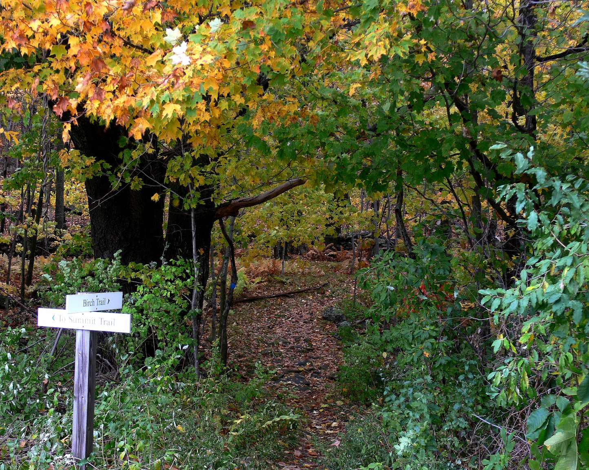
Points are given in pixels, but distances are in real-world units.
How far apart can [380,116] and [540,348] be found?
3.24 metres

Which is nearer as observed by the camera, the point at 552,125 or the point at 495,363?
the point at 495,363

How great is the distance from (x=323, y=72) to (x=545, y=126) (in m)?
3.25

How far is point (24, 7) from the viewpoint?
169 inches

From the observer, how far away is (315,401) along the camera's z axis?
777 cm

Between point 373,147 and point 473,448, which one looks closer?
point 473,448

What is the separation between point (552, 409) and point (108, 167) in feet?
18.6

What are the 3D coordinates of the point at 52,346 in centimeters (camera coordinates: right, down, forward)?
(-257, 118, 500)

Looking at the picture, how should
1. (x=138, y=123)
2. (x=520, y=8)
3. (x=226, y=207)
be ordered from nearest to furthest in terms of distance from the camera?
(x=138, y=123), (x=520, y=8), (x=226, y=207)

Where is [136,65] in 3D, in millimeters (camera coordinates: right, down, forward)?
(-1408, -1506, 4188)

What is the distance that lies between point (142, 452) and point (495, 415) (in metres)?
3.02

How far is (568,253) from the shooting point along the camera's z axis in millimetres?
2803

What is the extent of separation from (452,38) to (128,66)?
316 cm

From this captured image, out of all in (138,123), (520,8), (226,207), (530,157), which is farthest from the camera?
(226,207)

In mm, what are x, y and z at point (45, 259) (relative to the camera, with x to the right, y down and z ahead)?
(-6849, 666, 12938)

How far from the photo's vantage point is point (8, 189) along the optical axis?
21.8ft

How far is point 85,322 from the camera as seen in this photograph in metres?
3.22

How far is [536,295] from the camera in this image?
257cm

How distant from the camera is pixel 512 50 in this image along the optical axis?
5.46 m

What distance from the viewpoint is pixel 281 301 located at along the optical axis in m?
14.2

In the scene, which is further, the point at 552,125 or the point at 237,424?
the point at 552,125

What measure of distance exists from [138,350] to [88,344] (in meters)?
2.47

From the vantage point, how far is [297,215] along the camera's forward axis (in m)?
10.2
